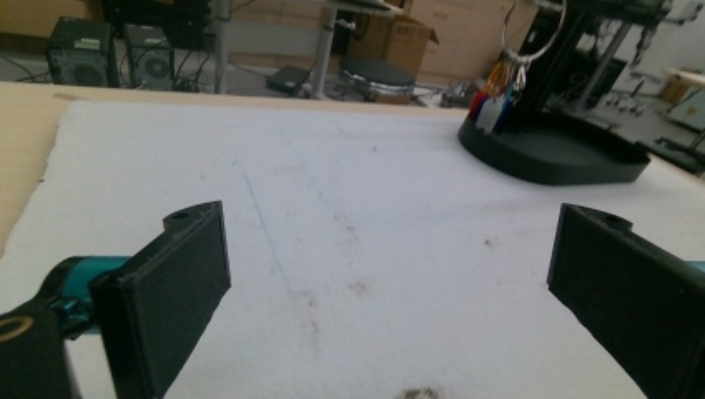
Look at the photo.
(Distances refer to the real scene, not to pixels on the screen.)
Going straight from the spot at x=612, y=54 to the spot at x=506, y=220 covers 3.96 m.
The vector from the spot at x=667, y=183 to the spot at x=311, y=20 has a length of 2.21 m.
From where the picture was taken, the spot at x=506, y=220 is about 0.33 m away.
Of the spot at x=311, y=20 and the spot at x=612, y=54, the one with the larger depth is the spot at x=612, y=54.
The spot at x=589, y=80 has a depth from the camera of 3.39 m.
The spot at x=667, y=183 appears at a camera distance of 0.52 m.
